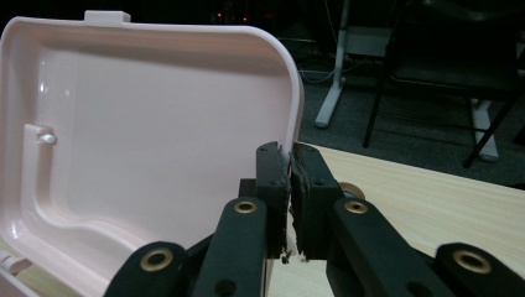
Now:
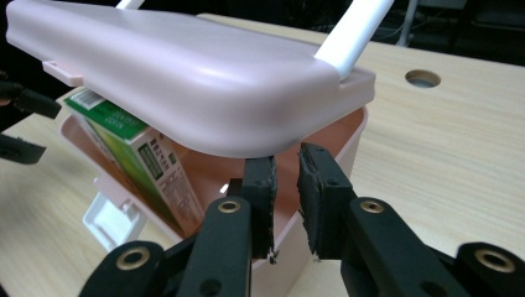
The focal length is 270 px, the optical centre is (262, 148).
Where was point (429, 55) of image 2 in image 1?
[350, 158]
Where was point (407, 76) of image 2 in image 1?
hidden
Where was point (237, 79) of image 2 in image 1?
out of view
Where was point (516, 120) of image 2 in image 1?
hidden
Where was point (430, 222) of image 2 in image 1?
out of view
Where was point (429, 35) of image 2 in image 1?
[359, 77]
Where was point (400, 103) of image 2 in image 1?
hidden
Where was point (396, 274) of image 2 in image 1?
on the gripper
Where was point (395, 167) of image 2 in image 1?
out of view
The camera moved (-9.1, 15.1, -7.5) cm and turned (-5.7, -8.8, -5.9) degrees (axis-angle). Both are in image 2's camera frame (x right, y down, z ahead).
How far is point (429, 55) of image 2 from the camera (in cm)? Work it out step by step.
In image 1: (350, 158)
Lens distortion: small
With the camera's turn undone = (350, 158) rotated by (5.7, 8.8, 5.9) degrees = (398, 143)
Parallax in y = 143 - 55 = 88 px
Pixels from centre = 143 - 148 = -5 px
Depth = (focal length × move down - pixels from centre × move ahead) / parallax = (270 × 15.1 - (-5) × (-7.5)) / 88 = (4077 - 37.5) / 88 = 4039.5 / 88 = 45.9 cm
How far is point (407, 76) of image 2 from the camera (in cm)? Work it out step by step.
In image 1: hidden, so can't triangulate
Depth ≈ 43.2 cm
